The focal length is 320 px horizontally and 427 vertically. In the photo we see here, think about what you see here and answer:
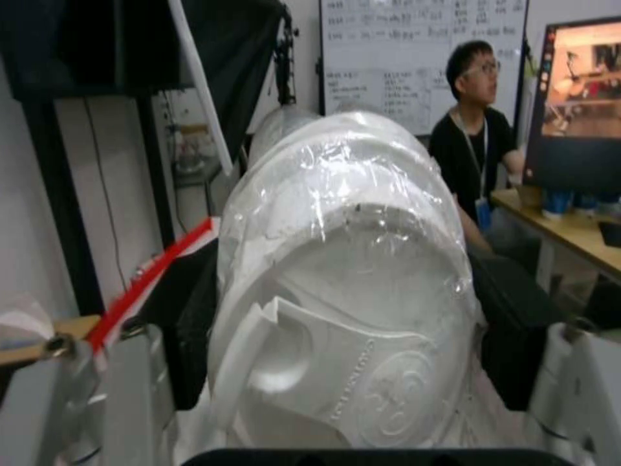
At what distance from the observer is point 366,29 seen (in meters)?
2.107

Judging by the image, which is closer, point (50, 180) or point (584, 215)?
point (50, 180)

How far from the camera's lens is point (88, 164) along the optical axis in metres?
0.780

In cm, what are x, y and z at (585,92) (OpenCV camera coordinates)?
(83.0, -32.1, 93.8)

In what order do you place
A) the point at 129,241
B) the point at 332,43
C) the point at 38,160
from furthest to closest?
the point at 332,43 → the point at 129,241 → the point at 38,160

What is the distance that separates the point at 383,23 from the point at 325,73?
1.499ft

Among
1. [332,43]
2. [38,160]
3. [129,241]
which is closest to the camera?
[38,160]

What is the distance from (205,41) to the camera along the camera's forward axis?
40.14 inches

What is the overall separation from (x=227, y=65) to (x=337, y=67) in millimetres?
1255

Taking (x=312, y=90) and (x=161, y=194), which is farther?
(x=312, y=90)

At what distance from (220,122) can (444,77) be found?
1.770 meters

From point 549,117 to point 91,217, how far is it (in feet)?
4.452

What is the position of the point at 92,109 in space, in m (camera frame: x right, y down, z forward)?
(-0.572, -0.244, 0.804)

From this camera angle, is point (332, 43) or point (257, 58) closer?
point (257, 58)

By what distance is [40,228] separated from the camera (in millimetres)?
714

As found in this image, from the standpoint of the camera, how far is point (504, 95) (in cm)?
224.6

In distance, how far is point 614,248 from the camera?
35.74 inches

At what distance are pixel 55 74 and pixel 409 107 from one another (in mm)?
2059

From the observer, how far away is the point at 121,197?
91.3 cm

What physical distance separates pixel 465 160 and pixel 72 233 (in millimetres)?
1574

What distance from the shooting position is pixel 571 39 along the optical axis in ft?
3.025

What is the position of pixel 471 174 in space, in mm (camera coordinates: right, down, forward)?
(793, -221, 1546)

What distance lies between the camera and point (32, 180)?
0.699m
